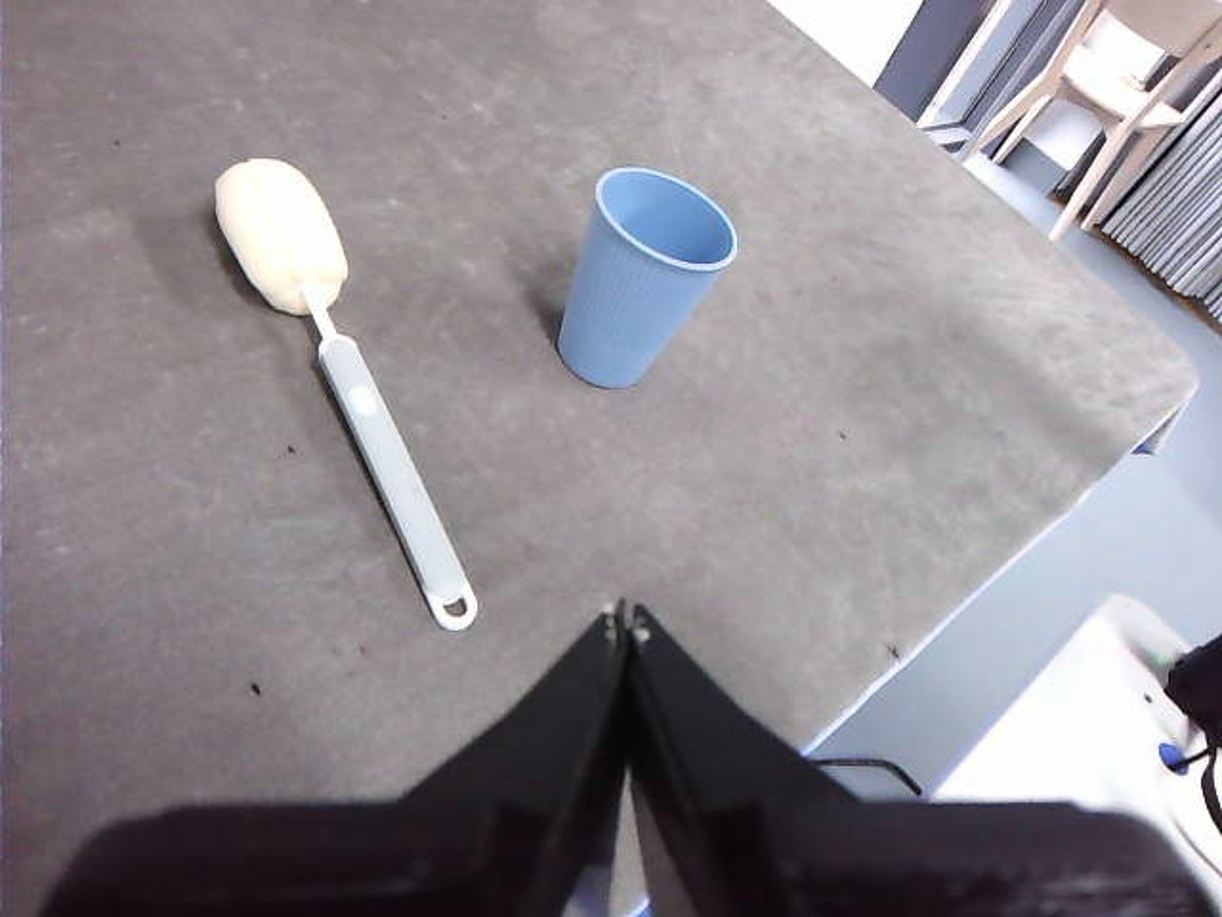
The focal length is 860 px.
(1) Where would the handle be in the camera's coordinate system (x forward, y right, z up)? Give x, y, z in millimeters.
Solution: (393, -94, -29)
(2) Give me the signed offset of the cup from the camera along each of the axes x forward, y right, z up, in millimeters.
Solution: (456, 16, 87)
